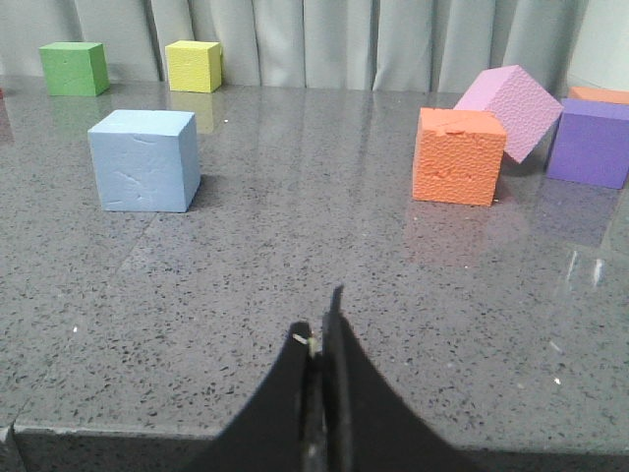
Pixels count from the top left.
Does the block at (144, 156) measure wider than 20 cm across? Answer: No.
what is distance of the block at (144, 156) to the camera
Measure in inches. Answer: 13.2 in.
